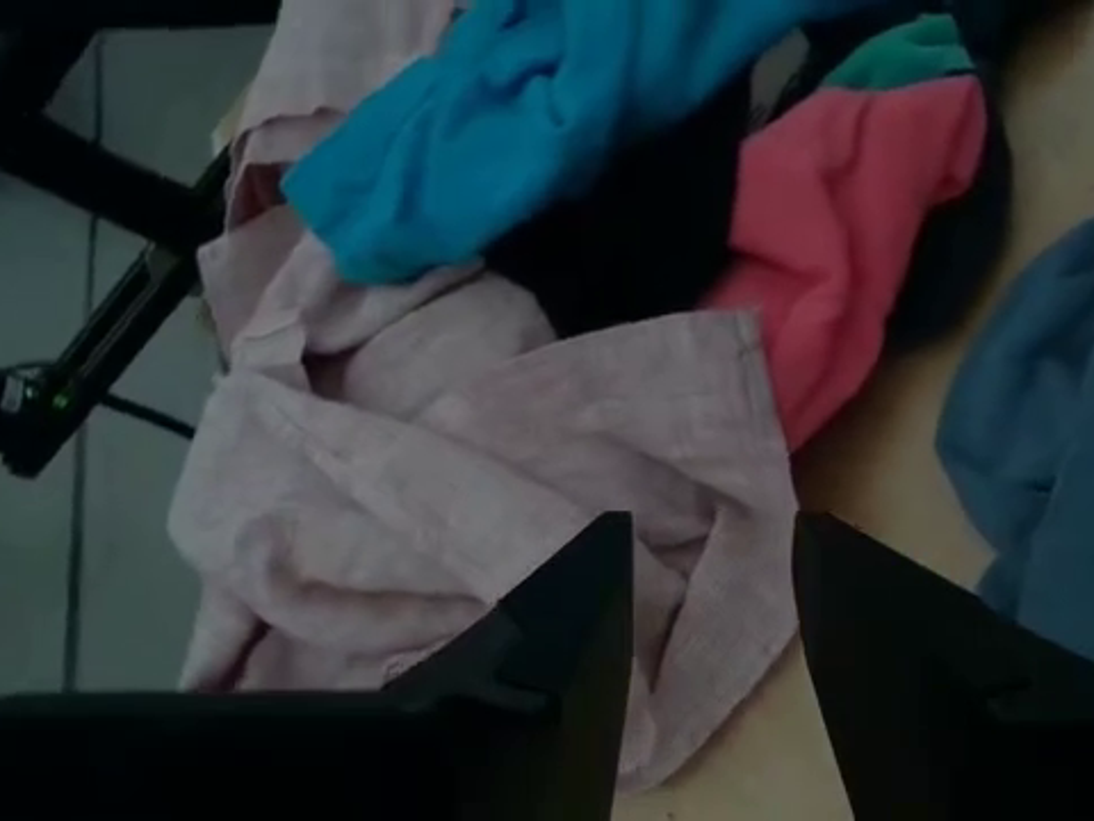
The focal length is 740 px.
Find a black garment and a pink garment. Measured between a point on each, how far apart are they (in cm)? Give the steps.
Black garment: at (618, 258), depth ≈ 22.6 cm
Pink garment: at (867, 158), depth ≈ 20.7 cm
Gap in the image plane ≈ 7.5 cm
Depth gap = 22.6 - 20.7 = 1.9 cm
Straight-line distance = sqrt(gap in the image plane^2 + depth gap^2) = sqrt(7.5^2 + 1.9^2) = 7.7 cm
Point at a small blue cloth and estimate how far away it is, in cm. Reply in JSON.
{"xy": [557, 78], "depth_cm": 21.0}
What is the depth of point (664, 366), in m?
0.204
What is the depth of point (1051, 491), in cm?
17.5
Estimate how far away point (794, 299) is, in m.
0.209
